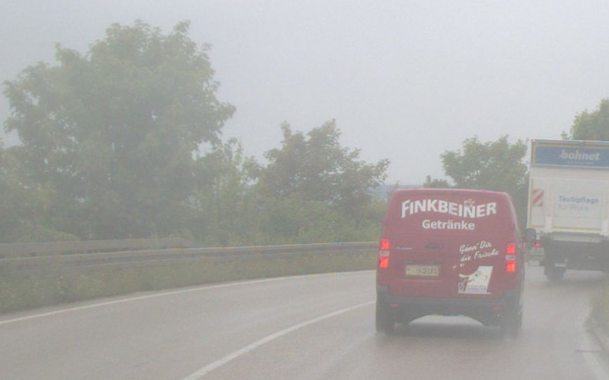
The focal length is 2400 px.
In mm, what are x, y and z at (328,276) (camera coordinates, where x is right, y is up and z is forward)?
(588, -2084, 57939)

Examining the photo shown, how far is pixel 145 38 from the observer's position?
58.8 metres

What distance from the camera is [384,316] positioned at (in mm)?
30012

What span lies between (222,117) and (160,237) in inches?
128

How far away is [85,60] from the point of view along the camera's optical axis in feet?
187

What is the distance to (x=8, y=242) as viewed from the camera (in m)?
42.9

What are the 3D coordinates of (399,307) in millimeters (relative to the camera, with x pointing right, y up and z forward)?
(1190, -1451, 29910)

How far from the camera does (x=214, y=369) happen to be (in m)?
24.5

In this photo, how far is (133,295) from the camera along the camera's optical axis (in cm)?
4028

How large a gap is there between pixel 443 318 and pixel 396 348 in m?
0.71

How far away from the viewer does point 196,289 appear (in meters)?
45.5

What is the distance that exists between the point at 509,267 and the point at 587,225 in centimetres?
2894

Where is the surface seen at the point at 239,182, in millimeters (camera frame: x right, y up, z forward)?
(-1576, 168, 58227)

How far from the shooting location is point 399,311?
1170 inches

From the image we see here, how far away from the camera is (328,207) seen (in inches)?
2917
